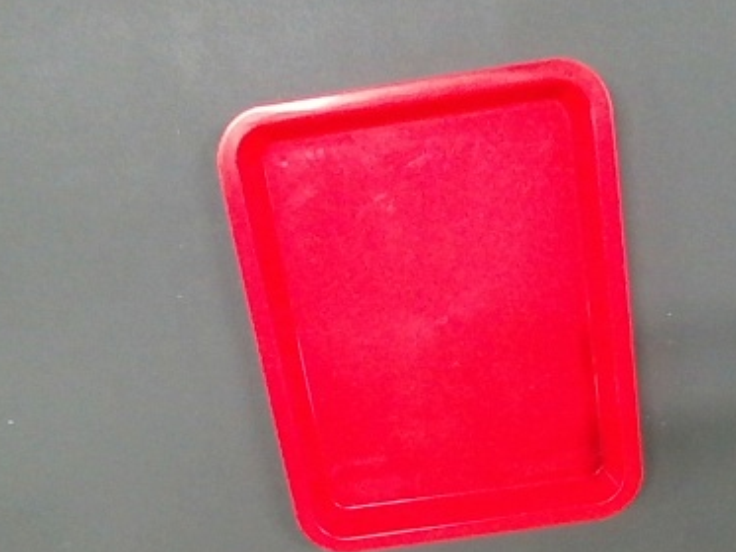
What depth does the camera see the red tray at (433, 306) at in cm? Roughly is fine. Leave out the unit. Answer: 57
Distance of pixel (358, 320) from the lens in cm? Roughly is fine. Leave out the unit. Answer: 57
Check whether the distance from the camera to pixel (446, 206) exceeds 40 centimeters. Reply YES or NO. Answer: YES
closer one? pixel (685, 28) / pixel (73, 454) Answer: pixel (685, 28)
Compute the depth of pixel (358, 103) in camera coordinates. [cm] Roughly is fine. Leave out the unit. Answer: 53
Has pixel (506, 432) got more than 90 centimeters of space between it and the camera? Reply YES or NO. Answer: NO
In this picture, how far from the camera is pixel (413, 503) in cm? Roughly is fine. Leave out the unit. Answer: 59
